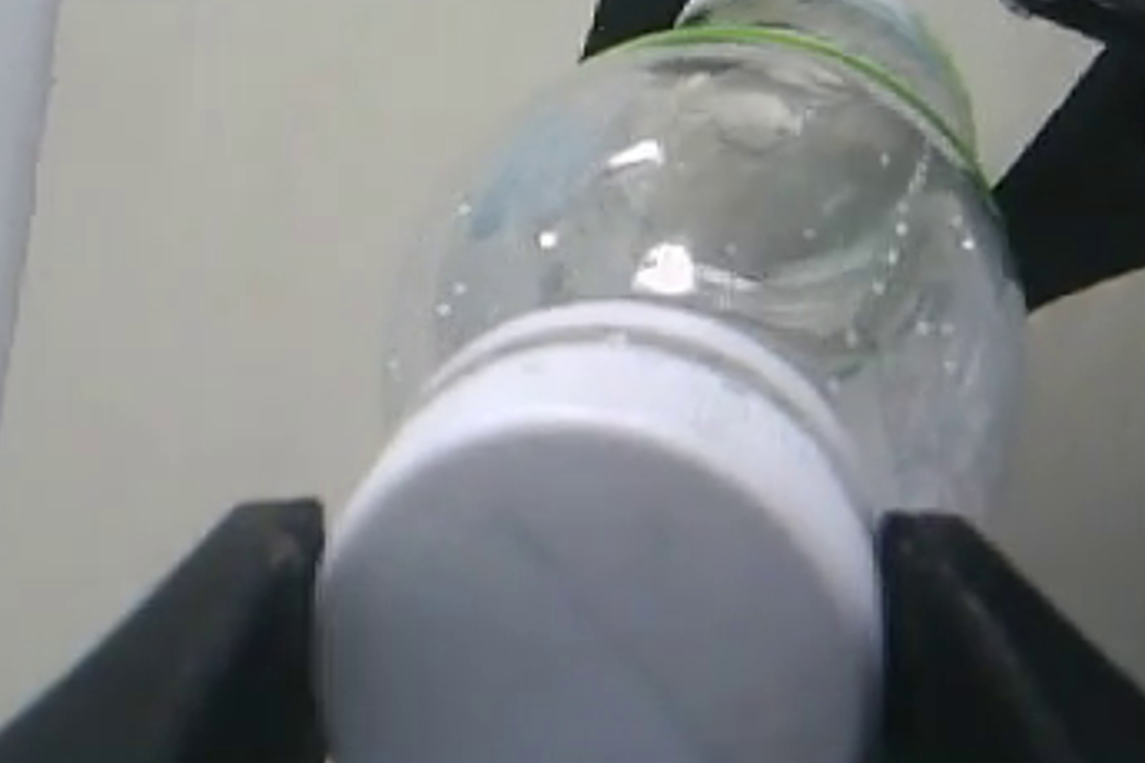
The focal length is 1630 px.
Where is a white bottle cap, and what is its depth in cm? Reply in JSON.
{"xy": [599, 631], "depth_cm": 10.1}
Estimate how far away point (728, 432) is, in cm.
10.5
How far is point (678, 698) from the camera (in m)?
0.09
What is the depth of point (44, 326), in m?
0.43
